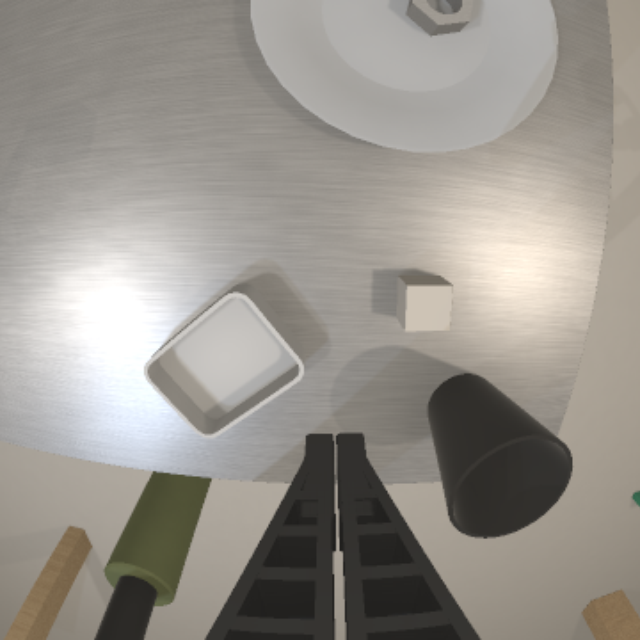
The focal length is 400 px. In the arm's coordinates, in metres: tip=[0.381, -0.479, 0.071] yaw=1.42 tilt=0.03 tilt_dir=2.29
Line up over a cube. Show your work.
Cube: pixel (424, 303)
Where the gripper would land: (327, 310)
Error right in the image ~ 0.060 m
Error up in the image ~ 0.011 m
Image right, in the arm's axes = (cos(yaw), sin(yaw)) = (cos(1.42), sin(1.42)) = (0.150, 0.989)
Image up, in the arm's axes = (-sin(yaw), cos(yaw)) = (-0.989, 0.150)
Move = error right * image right + error up * image up = 0.060 * (0.150, 0.989) + 0.011 * (-0.989, 0.150) = (-0.002, 0.061) m
New position = tip + move = (0.381, -0.479) + (-0.002, 0.061) = (0.379, -0.418) m
Distance to move = sqrt((-0.002)**2 + 0.061**2) = 0.061 m
Lined up to begin with (within 0.02 m)? 0.061 >= 0.02, so no
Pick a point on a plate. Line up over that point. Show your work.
Plate: pixel (411, 68)
Where the gripper would land: (327, 310)
Error right in the image ~ 0.059 m
Error up in the image ~ 0.165 m
Image right, in the arm's axes = (cos(yaw), sin(yaw)) = (cos(1.42), sin(1.42)) = (0.150, 0.989)
Image up, in the arm's axes = (-sin(yaw), cos(yaw)) = (-0.989, 0.150)
Move = error right * image right + error up * image up = 0.059 * (0.150, 0.989) + 0.165 * (-0.989, 0.150) = (-0.154, 0.083) m
New position = tip + move = (0.381, -0.479) + (-0.154, 0.083) = (0.227, -0.396) m
Distance to move = sqrt((-0.154)**2 + 0.083**2) = 0.175 m
Lined up to begin with (within 0.02 m)? 0.175 >= 0.02, so no
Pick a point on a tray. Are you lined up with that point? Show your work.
Tray: pixel (226, 361)
Where the gripper would land: (327, 310)
Error right in the image ~ -0.074 m
Error up in the image ~ -0.036 m
Image right, in the arm's axes = (cos(yaw), sin(yaw)) = (cos(1.42), sin(1.42)) = (0.150, 0.989)
Image up, in the arm's axes = (-sin(yaw), cos(yaw)) = (-0.989, 0.150)
Move = error right * image right + error up * image up = -0.074 * (0.150, 0.989) + (-0.036) * (-0.989, 0.150) = (0.025, -0.079) m
New position = tip + move = (0.381, -0.479) + (0.025, -0.079) = (0.406, -0.558) m
Distance to move = sqrt(0.025**2 + (-0.079)**2) = 0.083 m
Lined up (within 0.02 m)? 0.083 >= 0.02, so no
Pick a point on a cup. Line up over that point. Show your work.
Cup: pixel (507, 473)
Where the gripper would land: (327, 310)
Error right in the image ~ 0.126 m
Error up in the image ~ -0.109 m
Image right, in the arm's axes = (cos(yaw), sin(yaw)) = (cos(1.42), sin(1.42)) = (0.150, 0.989)
Image up, in the arm's axes = (-sin(yaw), cos(yaw)) = (-0.989, 0.150)
Move = error right * image right + error up * image up = 0.126 * (0.150, 0.989) + (-0.109) * (-0.989, 0.150) = (0.127, 0.108) m
New position = tip + move = (0.381, -0.479) + (0.127, 0.108) = (0.508, -0.371) m
Distance to move = sqrt(0.127**2 + 0.108**2) = 0.167 m
Lined up to begin with (within 0.02 m)? 0.167 >= 0.02, so no
